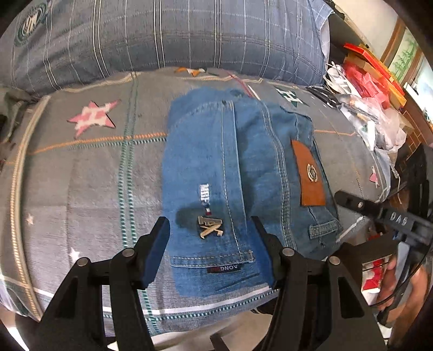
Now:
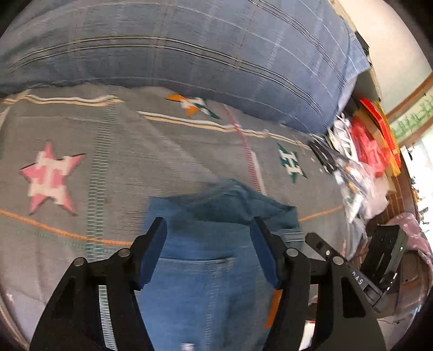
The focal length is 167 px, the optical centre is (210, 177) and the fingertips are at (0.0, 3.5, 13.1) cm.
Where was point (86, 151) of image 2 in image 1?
[121, 97]
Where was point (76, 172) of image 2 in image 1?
[114, 109]
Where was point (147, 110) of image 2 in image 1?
[162, 75]
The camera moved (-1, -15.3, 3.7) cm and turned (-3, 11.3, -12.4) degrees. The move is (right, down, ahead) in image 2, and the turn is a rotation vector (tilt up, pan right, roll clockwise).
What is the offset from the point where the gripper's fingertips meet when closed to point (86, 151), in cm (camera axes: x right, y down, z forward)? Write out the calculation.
Same point in image 1: (121, 97)
Lens distortion: too large to triangulate
Depth ~ 16.6 cm
Right of the camera ~ -15.5 cm
Down from the camera ~ -3.3 cm
From the fingertips = (right, down, depth) - fingertips = (-15.5, -3.3, 16.6) - (0.0, 3.5, 13.1) = (-15.5, -6.8, 3.5) cm
Is that point where the fingertips would close? no
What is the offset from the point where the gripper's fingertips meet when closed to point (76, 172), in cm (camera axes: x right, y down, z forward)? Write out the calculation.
Same point in image 1: (114, 109)
Lens distortion: too large to triangulate
Depth ~ 15.0 cm
Right of the camera ~ -15.8 cm
Down from the camera ~ -0.5 cm
From the fingertips = (right, down, depth) - fingertips = (-15.8, -0.5, 15.0) - (0.0, 3.5, 13.1) = (-15.8, -4.0, 1.9) cm
Is that point where the fingertips would close? no
